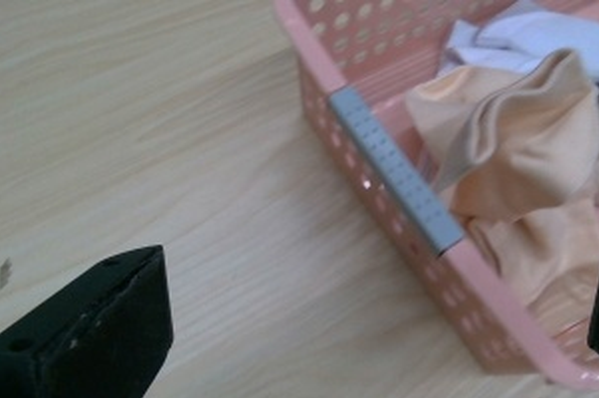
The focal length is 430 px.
which direction does the grey handle strip have to move sideways to be centered in the pic? -> left
For the basket near 367,44 to reach the grey handle strip, which vertical direction in the image does it need to move? -> down
To end up at the grey handle strip, does the basket near 367,44 have to move farther from the camera or closer to it? -> closer
Please say whether the grey handle strip is narrow enough for gripper fingers that open to 2.9 cm. Write 1 for yes and 0 for no. -> 1
